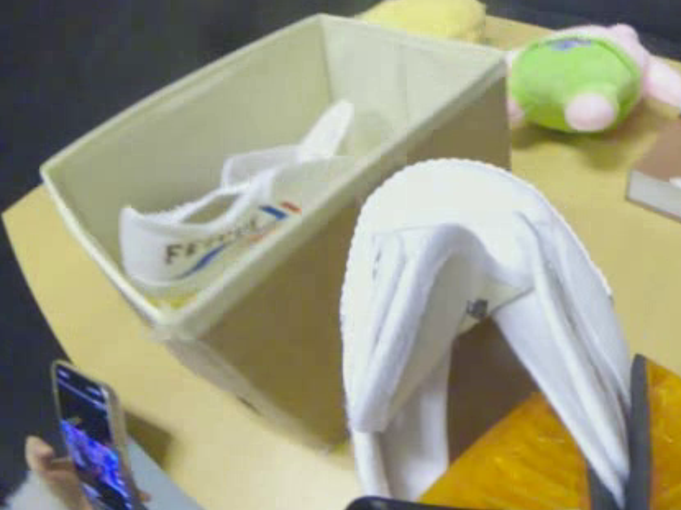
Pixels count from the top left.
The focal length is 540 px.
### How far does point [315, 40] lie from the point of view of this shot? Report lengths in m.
about 0.431 m

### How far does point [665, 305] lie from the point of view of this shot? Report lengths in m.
about 0.353 m

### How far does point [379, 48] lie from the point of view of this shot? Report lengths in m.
about 0.386 m

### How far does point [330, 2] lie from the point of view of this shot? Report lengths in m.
about 0.901 m

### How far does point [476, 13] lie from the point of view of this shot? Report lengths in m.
about 0.620 m

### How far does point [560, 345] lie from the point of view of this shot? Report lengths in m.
about 0.117 m

